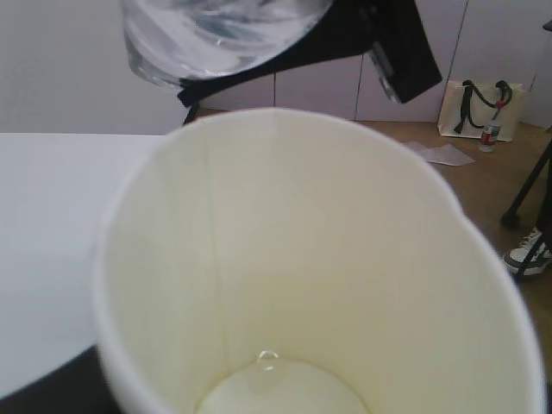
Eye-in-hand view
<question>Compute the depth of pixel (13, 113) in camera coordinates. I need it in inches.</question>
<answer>29.3 in</answer>
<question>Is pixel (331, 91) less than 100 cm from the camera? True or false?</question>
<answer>false</answer>
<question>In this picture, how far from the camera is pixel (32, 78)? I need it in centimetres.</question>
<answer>78.6 cm</answer>
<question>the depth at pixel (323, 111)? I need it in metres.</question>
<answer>2.076 m</answer>
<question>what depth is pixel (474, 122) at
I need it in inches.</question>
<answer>76.3 in</answer>
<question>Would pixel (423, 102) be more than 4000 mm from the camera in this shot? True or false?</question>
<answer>false</answer>
